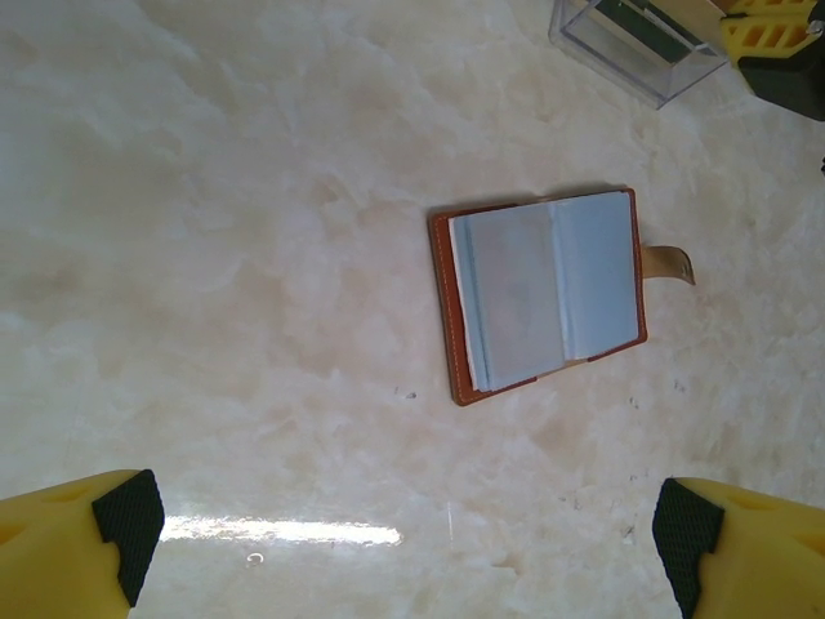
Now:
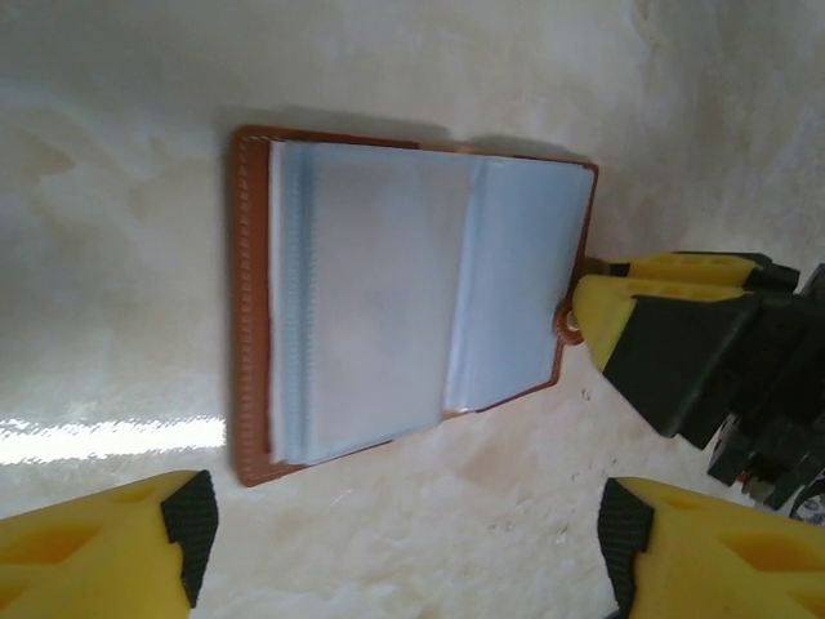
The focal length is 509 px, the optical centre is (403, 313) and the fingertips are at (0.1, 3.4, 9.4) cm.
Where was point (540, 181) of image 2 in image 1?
[593, 207]
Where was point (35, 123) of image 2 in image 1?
[325, 179]
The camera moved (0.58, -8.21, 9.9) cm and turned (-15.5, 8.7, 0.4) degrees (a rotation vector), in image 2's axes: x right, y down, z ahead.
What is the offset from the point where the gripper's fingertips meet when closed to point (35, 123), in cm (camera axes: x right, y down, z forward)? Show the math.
Same point in image 1: (325, 179)
Lens distortion: small
Without the rotation = (325, 179) rotated by (15.5, -8.7, -0.4) degrees = (226, 8)
Shift in x = 226 - 35 = 191 px
Pixels from centre = 226 - 403 = -177 px
Depth = (focal length * move right - pixels from centre * move ahead) / shift = (509 * 0.58 - (-177) * 9.9) / 191 = (295.22 - (-1752.3)) / 191 = 2047.52 / 191 = 10.7 cm
Right of the camera: about -7.9 cm
Down from the camera: about -4.1 cm
Offset = (right, down, depth) - fingertips = (-7.9, -4.1, 10.7) - (0.1, 3.4, 9.4) = (-8.0, -7.5, 1.3) cm
Between the fingers? no
